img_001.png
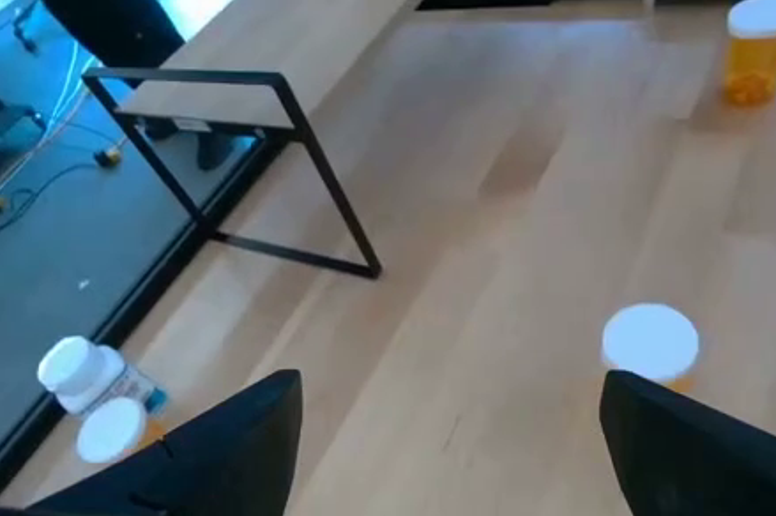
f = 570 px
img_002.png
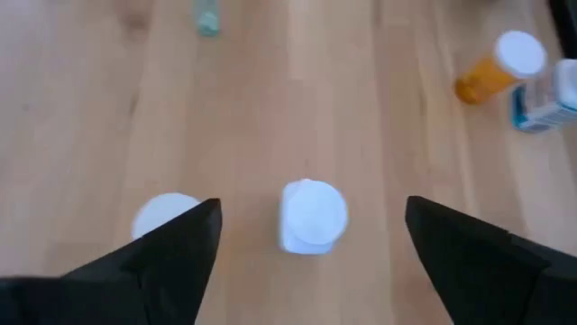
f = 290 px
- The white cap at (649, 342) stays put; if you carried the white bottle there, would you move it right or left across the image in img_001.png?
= right
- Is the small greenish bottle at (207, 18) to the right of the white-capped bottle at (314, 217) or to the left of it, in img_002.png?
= left
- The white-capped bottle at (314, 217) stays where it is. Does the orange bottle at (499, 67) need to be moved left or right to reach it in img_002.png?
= left
